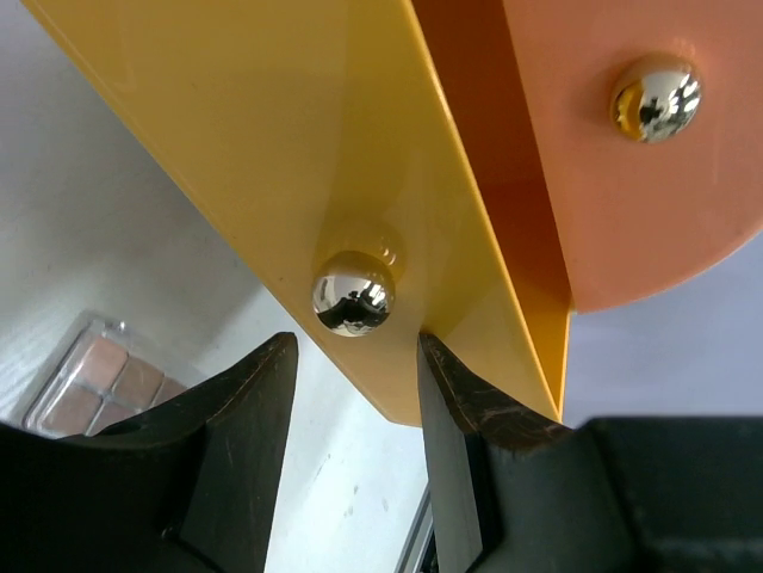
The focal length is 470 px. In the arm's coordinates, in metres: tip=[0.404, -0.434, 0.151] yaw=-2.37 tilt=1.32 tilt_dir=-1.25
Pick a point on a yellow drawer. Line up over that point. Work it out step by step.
Yellow drawer: pixel (298, 118)
Going straight down, the gripper lands at: (130, 351)
Offset right in the image ≈ -0.052 m (measured parallel to the ground, though from here the point appears right of the landing spot)
Offset up in the image ≈ 0.047 m
Image right, in the arm's axes = (cos(yaw), sin(yaw)) = (cos(-2.37), sin(-2.37)) = (-0.717, -0.697)
Image up, in the arm's axes = (-sin(yaw), cos(yaw)) = (0.697, -0.717)
Move = offset right × image right + offset up × image up = -0.052 × (-0.717, -0.697) + 0.047 × (0.697, -0.717) = (0.070, 0.003) m
New position = tip + move = (0.404, -0.434) + (0.070, 0.003) = (0.474, -0.431) m
Length of the move = √(0.070² + 0.003²) = 0.070 m
Lined up before the move (within 0.02 m)? 0.070 ≥ 0.02, so no
